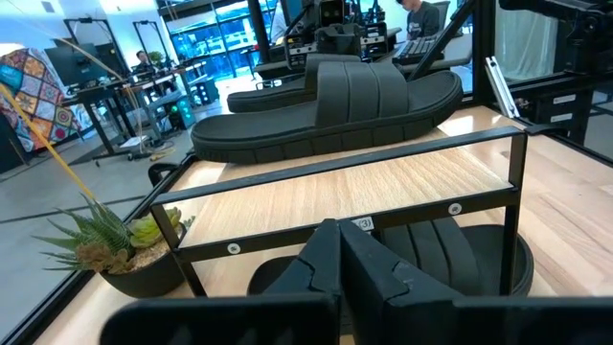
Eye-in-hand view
Given point 371,144 and point 262,276, the farther one from the lens is point 262,276.
Of point 384,167 and point 447,90, the one nearer the lens is point 384,167.
Between point 524,100 and point 241,150, the greater distance from the camera belongs to point 524,100.
From the viewpoint of this photo, point 443,240 is 28.0 centimeters away.
Taking depth into account, point 384,167 and point 447,90 are 10.2 centimeters apart.
